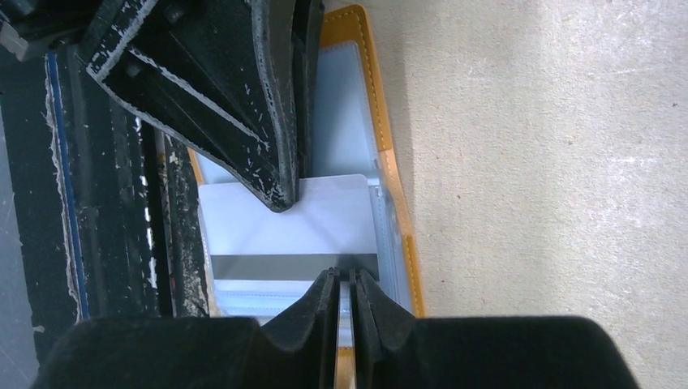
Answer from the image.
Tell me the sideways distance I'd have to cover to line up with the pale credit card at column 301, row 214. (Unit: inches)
Left by 0.8 in

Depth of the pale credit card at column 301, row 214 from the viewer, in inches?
Approximately 6.2 in

